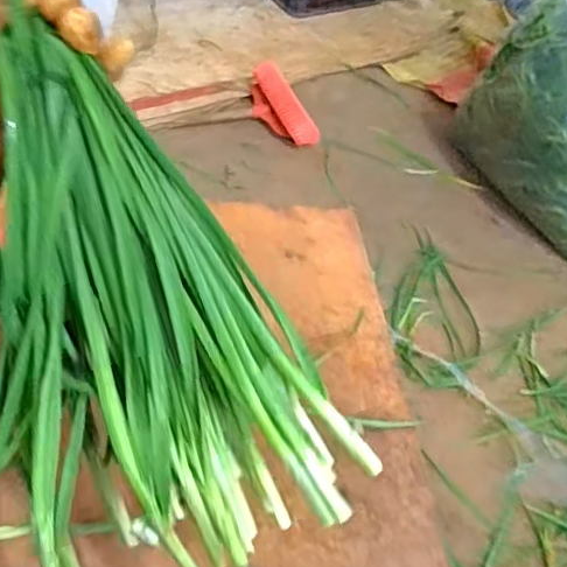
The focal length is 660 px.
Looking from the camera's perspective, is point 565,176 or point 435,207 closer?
point 565,176

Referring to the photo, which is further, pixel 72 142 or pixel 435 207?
pixel 435 207

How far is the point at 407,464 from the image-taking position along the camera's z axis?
584mm

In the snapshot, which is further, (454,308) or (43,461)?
(454,308)

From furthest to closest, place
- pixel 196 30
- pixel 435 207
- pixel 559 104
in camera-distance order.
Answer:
pixel 196 30, pixel 435 207, pixel 559 104

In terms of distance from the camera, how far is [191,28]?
152.5 cm

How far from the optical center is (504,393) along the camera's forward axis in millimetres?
1076

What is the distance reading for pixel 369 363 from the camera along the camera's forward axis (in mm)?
653

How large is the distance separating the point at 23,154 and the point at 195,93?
115.7cm

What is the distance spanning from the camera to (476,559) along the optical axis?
91.4 centimetres

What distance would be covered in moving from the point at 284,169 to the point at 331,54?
475 millimetres

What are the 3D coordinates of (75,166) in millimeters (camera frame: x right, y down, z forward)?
(-95, -54, 285)

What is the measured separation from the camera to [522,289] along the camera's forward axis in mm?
1210

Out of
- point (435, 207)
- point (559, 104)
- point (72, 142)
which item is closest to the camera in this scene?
point (72, 142)

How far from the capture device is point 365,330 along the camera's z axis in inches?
26.59

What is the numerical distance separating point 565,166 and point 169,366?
0.99 metres

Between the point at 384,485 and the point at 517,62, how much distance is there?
867mm

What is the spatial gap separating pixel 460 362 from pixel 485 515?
0.23 meters

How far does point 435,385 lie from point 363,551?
525 millimetres

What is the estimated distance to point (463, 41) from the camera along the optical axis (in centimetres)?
170.2

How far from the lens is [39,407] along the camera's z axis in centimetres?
29.7

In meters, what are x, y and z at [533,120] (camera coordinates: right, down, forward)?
(0.409, -0.282, 1.142)

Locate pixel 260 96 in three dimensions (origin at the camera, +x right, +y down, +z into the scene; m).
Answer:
(-0.051, -0.417, 1.403)
